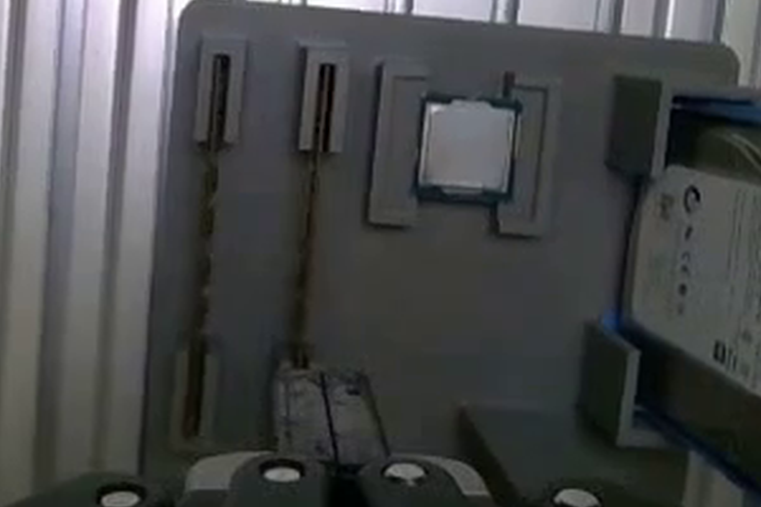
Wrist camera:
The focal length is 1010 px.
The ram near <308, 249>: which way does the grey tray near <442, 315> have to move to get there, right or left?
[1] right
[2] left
[2]
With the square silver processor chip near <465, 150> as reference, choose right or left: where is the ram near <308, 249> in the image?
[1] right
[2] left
[2]
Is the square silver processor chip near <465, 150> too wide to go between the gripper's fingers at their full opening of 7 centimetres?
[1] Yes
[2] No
[2]
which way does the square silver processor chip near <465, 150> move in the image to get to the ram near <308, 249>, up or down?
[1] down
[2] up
[1]
